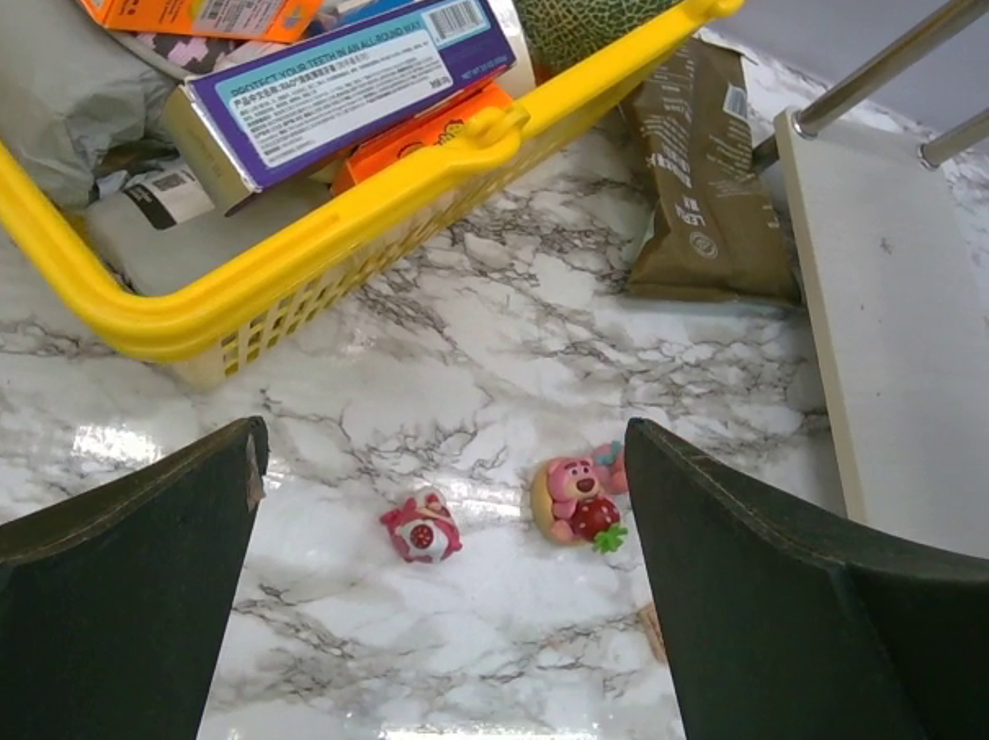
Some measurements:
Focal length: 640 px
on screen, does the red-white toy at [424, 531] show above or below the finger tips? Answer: below
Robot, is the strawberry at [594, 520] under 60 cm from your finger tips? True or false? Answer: true
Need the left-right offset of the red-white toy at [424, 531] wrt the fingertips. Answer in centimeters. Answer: 1.9 cm to the left
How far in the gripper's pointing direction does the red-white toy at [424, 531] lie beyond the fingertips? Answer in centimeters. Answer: ~7.3 cm
